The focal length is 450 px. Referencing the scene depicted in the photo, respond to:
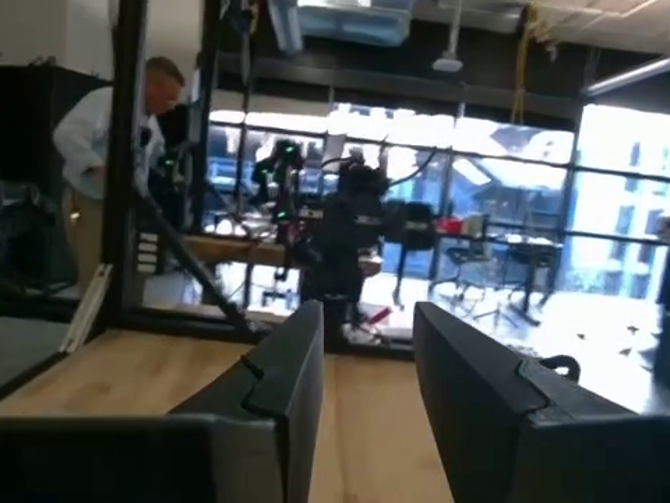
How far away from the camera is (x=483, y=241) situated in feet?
14.950

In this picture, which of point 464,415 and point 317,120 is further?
point 317,120

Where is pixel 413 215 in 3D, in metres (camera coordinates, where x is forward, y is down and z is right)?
(0.601, -0.047, 0.104)

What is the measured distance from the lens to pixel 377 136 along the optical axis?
169.90 inches

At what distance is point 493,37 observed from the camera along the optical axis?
13.988ft

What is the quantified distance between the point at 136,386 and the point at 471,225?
14.118 feet

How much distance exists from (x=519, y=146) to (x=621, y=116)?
998 mm

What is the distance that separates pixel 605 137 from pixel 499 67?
1.243 m

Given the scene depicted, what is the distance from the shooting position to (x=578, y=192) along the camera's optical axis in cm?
447.6

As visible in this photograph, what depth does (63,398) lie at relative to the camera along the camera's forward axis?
1.688 ft

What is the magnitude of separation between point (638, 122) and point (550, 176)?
952 millimetres

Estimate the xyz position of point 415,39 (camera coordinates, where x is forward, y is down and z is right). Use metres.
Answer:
(4.213, -1.962, 0.745)

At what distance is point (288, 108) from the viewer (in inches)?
165.33

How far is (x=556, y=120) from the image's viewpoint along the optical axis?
4.384 meters

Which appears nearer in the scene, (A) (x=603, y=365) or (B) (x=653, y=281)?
(A) (x=603, y=365)

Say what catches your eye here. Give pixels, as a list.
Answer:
- person [90, 137]

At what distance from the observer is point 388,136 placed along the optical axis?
4326 millimetres
